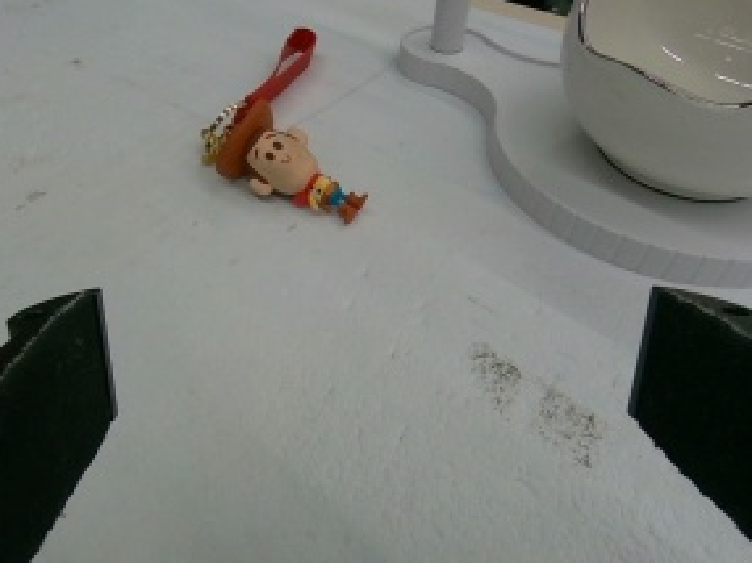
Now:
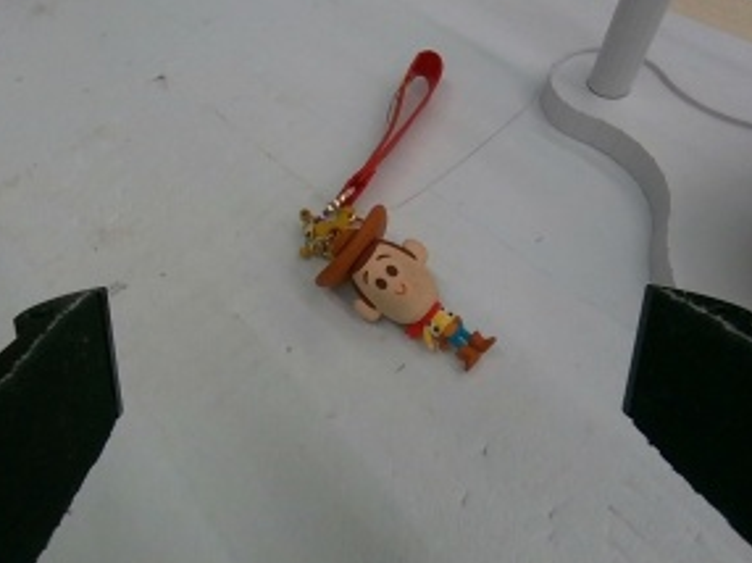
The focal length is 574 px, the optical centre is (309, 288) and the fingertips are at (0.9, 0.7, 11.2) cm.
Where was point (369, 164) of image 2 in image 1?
[257, 91]
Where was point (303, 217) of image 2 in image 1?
[204, 135]
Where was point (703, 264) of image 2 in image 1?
[529, 147]
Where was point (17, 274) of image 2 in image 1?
out of view
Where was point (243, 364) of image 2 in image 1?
[154, 235]
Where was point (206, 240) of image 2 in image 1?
[119, 160]
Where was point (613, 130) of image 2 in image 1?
[453, 70]
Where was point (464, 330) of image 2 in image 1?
[341, 192]
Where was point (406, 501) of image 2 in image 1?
[301, 310]
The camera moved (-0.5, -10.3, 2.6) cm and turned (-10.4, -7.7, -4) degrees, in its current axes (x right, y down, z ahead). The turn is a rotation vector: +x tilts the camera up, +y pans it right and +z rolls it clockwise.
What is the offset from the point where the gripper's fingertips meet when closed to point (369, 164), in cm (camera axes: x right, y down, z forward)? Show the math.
In image 1: (257, 91)
Lens distortion: small
Corrected for the turn = (257, 91) rotated by (10.4, 7.7, 4) degrees = (352, -35)
Shift in y = -35 - 164 = -199 px
Pixels from centre = -35 - 288 = -323 px
Depth = (focal length × move down - pixels from centre × move ahead) / shift = (574 × (-10.3) - (-323) × 2.6) / (-199) = (-5912.2 - (-839.8)) / (-199) = -5072.4 / (-199) = 25.5 cm
Right of the camera = (x - centre x) × depth / focal length = (369 - 309) × 25.5 / 574 = 2.7 cm
Down from the camera = (y - centre y) × depth / focal length = (164 - 288) × 25.5 / 574 = -5.5 cm
From the fingertips = (right, down, depth) - fingertips = (2.7, -5.5, 25.5) - (0.9, 0.7, 11.2) = (1.8, -6.2, 14.3) cm
Between the fingers? no
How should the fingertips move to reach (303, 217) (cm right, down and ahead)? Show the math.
In image 1: (204, 135)
Lens distortion: small
Corrected for the turn = (204, 135) rotated by (10.4, 7.7, 4) degrees = (293, 15)
Shift in y = 15 - 217 = -202 px
Pixels from centre = 15 - 288 = -273 px
Depth = (focal length × move down - pixels from centre × move ahead) / shift = (574 × (-10.3) - (-273) × 2.6) / (-202) = (-5912.2 - (-709.8)) / (-202) = -5202.4 / (-202) = 25.8 cm
Right of the camera = (x - centre x) × depth / focal length = (303 - 309) × 25.8 / 574 = -0.3 cm
Down from the camera = (y - centre y) × depth / focal length = (217 - 288) × 25.8 / 574 = -3.2 cm
From the fingertips = (right, down, depth) - fingertips = (-0.3, -3.2, 25.8) - (0.9, 0.7, 11.2) = (-1.2, -3.9, 14.6) cm
Between the fingers? no
